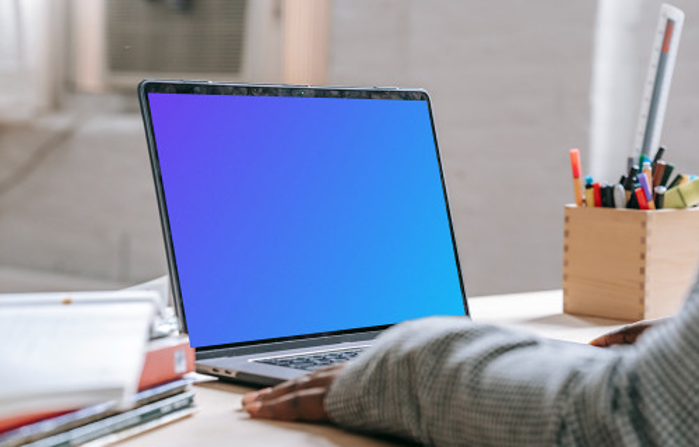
Could you estimate how far the book at 167,361 is from the camera? Round it. Answer: around 97 cm
Could you estimate how far the laptop at 298,220 is from the camera? Round it. Answer: around 120 cm
Could you estimate how far pixel 477,365 is from the camera? Round it. Answer: around 90 cm
